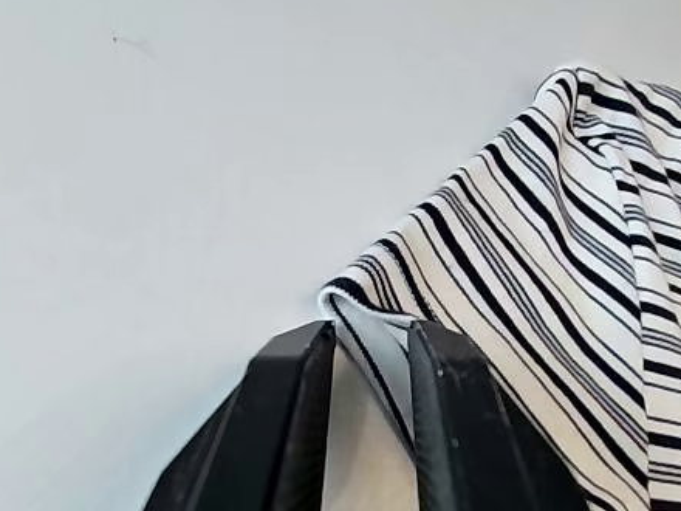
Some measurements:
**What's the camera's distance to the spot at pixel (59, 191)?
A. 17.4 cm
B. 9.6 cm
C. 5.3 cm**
B. 9.6 cm

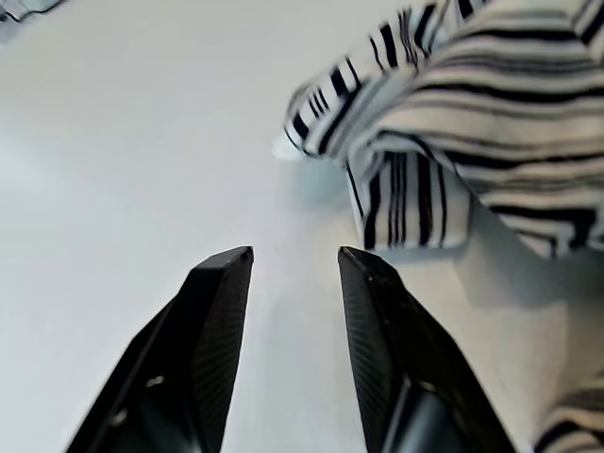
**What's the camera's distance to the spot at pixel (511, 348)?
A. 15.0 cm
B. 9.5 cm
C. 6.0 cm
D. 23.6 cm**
B. 9.5 cm

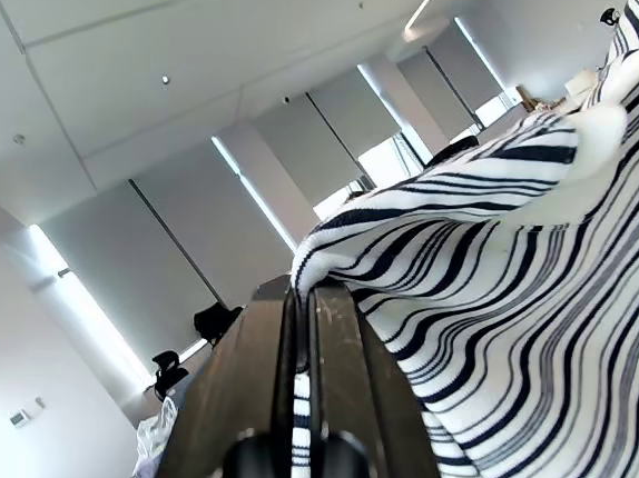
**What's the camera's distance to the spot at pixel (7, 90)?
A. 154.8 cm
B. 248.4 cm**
A. 154.8 cm

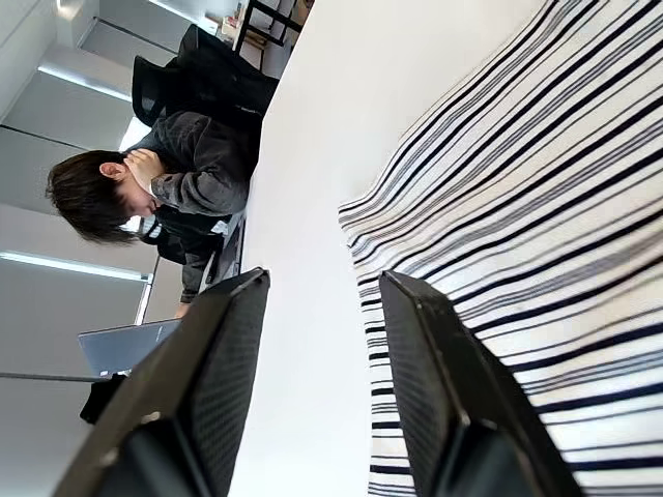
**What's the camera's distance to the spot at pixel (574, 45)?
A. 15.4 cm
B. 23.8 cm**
A. 15.4 cm

